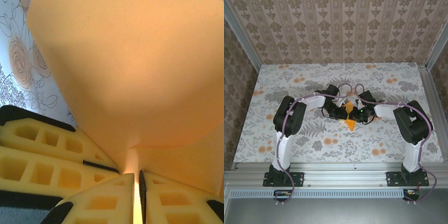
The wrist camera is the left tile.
The orange sheet near [140, 79] is located 5.2cm from the end effector's fingertips.
